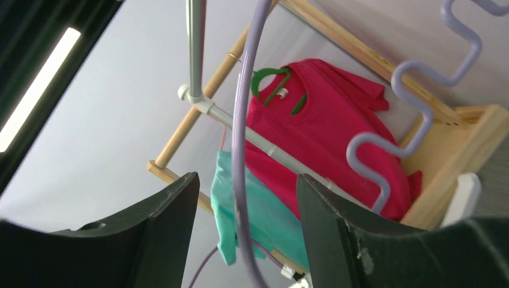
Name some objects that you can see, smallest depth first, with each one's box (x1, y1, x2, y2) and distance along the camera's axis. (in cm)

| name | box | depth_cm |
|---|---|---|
| white metal pipe | [187, 0, 206, 101] | 38.8 |
| white metal pipe | [178, 85, 369, 209] | 43.8 |
| teal cloth | [211, 151, 309, 269] | 47.6 |
| wooden rack | [148, 0, 509, 229] | 59.5 |
| green hanger | [251, 67, 307, 115] | 60.9 |
| red shirt | [245, 59, 421, 221] | 62.9 |

